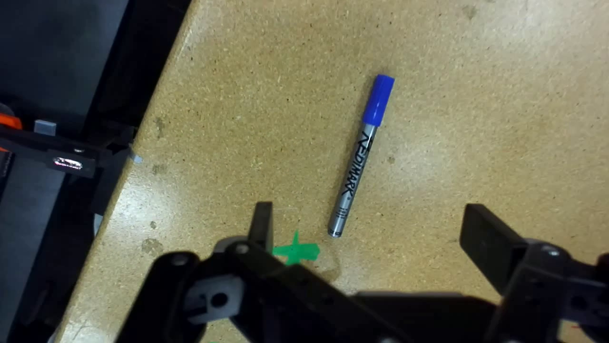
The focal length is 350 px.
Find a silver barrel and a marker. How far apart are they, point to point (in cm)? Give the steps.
Silver barrel: at (368, 129), depth ≈ 33.6 cm
Marker: at (383, 82), depth ≈ 32.6 cm
Difference in the image plane ≈ 4.4 cm
Depth difference = 33.6 − 32.6 = 1.0 cm
Total distance = √(difference in the image plane² + depth difference²) = √(4.4² + 1.0²) = 4.5 cm
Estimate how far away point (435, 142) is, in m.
0.369
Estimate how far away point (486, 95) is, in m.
0.364
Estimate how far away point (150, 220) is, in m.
0.341
